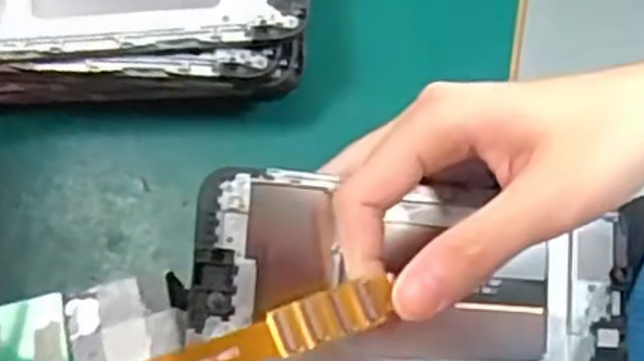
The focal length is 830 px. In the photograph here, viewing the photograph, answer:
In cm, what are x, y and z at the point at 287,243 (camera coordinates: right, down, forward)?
(-1.2, 2.1, 28.3)

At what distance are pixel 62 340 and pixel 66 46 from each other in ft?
0.341

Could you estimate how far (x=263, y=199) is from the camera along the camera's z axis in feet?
0.920

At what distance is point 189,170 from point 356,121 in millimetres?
160

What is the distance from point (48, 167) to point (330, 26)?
17.7cm

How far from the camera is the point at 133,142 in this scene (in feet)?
1.110

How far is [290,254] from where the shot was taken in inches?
11.15

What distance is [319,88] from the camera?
0.462 m

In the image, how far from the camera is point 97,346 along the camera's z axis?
0.924ft

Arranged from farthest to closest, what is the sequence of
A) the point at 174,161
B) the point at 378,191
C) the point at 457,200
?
the point at 174,161
the point at 457,200
the point at 378,191

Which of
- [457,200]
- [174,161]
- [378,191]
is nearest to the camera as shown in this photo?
[378,191]

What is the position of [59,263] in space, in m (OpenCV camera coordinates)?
(-0.103, 0.032, 0.328)

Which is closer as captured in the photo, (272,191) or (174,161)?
(272,191)

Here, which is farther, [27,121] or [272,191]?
[27,121]

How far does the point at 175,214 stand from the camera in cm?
32.7

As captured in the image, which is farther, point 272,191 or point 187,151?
point 187,151

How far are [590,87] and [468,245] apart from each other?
7.5 centimetres

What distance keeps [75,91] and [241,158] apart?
0.070 metres

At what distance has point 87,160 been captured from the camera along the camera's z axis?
33.9 cm

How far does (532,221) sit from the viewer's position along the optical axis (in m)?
0.252

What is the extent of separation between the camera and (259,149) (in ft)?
1.115

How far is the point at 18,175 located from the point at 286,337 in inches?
5.96

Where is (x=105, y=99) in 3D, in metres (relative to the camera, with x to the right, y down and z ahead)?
(-0.087, -0.033, 0.336)
